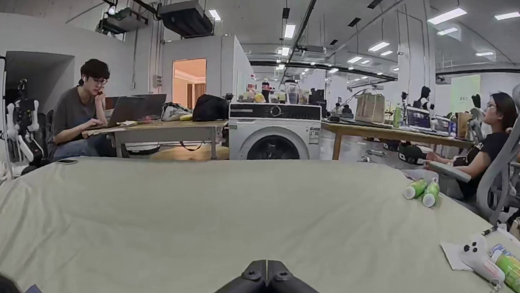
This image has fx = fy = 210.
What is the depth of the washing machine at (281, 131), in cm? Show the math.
Actual span ≈ 57.8 cm
Opposite edges: (229, 131), (319, 131)
Span in pixels = 319 - 229 = 90 px
Depth = focal length * actual span / span in pixels = 210 * 57.8 / 90 = 134.9 cm
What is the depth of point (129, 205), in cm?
47.1
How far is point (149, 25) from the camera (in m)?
4.361
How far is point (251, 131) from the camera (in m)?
1.281
